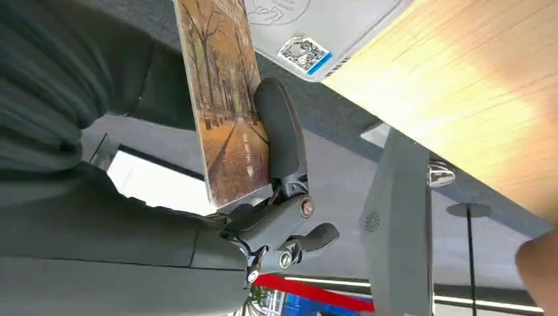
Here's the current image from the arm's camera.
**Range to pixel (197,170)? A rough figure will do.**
About 207 centimeters.

